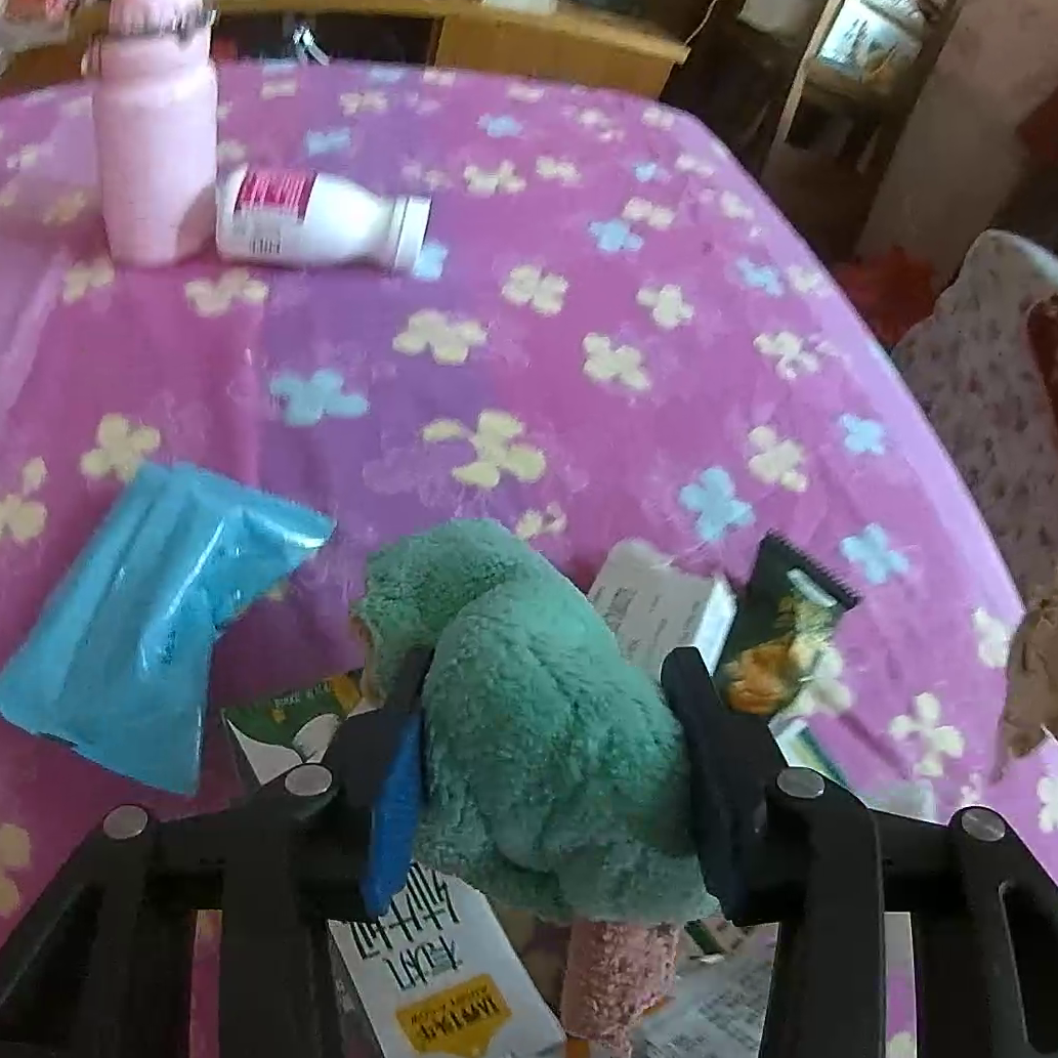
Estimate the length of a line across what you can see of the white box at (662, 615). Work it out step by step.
Physical size: about 5.1 cm
Edges: (591, 585), (722, 641)
Apparent size = sqrt((722 - 591)^2 + (641 - 585)^2) = 142 px
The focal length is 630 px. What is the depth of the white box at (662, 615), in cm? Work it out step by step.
Depth = focal length * physical size / apparent size = 630 * 5.1 / 142 = 22.6 cm
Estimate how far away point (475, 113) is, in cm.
47.1
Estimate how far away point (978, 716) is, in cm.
25.8
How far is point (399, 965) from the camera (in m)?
0.121
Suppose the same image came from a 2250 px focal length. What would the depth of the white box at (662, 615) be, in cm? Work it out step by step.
Depth = focal length * physical size / apparent size = 2250 * 5.1 / 142 = 80.8 cm
